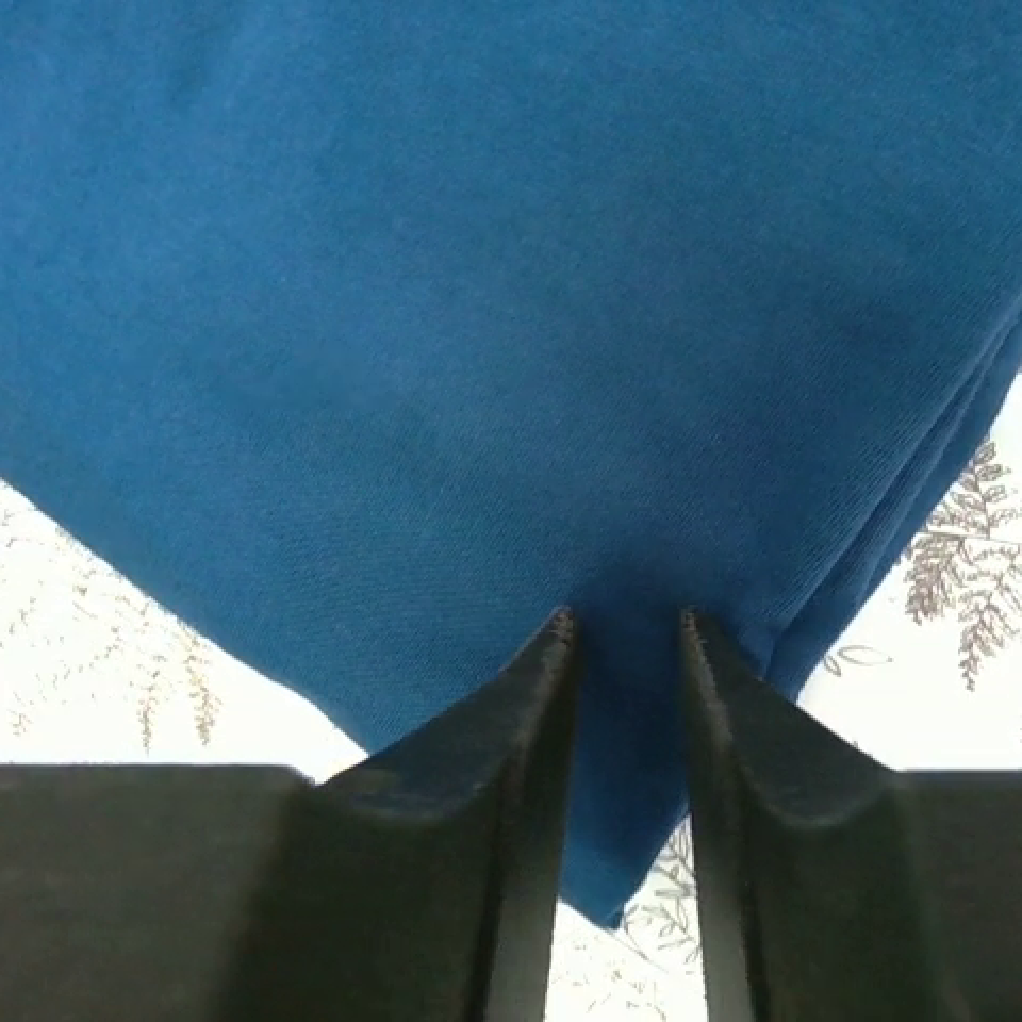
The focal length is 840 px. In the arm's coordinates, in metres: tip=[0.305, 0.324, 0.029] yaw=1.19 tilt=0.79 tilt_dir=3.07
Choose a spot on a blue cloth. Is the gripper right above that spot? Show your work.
Blue cloth: pixel (405, 328)
Going straight down, the gripper lands at: (627, 627)
Error right in the image ≈ -0.035 m
Error up in the image ≈ 0.053 m
Image right, in the arm's axes = (cos(yaw), sin(yaw)) = (cos(1.19), sin(1.19)) = (0.372, 0.928)
Image up, in the arm's axes = (-sin(yaw), cos(yaw)) = (-0.928, 0.372)
Move = error right × image right + error up × image up = -0.035 × (0.372, 0.928) + 0.053 × (-0.928, 0.372) = (-0.062, -0.013) m
Goal = tip + move = (0.305, 0.324) + (-0.062, -0.013) = (0.243, 0.311) m
Distance to move = √((-0.062)² + (-0.013)²) = 0.063 m
Lined up (within 0.02 m)? 0.063 ≥ 0.02, so no
